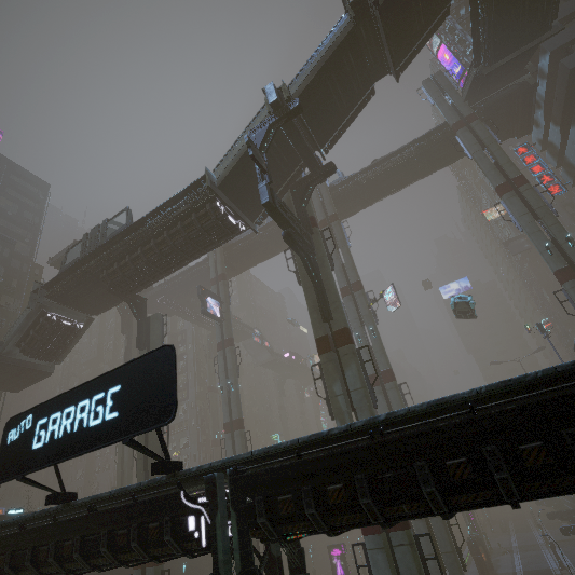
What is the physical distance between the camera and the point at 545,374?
5.91m

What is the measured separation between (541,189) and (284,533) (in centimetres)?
6445

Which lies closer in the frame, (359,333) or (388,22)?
(388,22)

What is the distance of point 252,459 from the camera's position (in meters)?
8.99

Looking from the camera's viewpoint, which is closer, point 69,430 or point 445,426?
point 445,426

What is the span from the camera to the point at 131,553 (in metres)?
9.73

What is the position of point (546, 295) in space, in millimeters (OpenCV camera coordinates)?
(46710, 1614, 63951)

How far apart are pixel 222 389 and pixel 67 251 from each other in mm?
19512

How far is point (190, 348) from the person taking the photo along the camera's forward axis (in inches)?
2684

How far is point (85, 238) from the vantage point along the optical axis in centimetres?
2844

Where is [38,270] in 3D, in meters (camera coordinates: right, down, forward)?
(-35.29, -2.30, 47.95)

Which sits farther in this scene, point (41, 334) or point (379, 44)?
point (41, 334)

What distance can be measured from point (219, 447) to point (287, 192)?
146ft

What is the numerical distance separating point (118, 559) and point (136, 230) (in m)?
20.6

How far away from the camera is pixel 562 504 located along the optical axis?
53.4 meters

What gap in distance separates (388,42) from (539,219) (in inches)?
681

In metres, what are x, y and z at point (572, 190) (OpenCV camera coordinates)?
(42.70, -14.38, 54.27)

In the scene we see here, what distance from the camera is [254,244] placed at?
151 feet

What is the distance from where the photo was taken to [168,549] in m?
9.26

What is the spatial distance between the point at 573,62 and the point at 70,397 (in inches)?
1699

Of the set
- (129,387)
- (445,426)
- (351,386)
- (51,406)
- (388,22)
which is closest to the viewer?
(445,426)

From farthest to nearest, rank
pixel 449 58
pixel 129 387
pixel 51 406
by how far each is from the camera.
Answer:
pixel 449 58
pixel 51 406
pixel 129 387

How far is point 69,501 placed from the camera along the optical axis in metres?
10.2
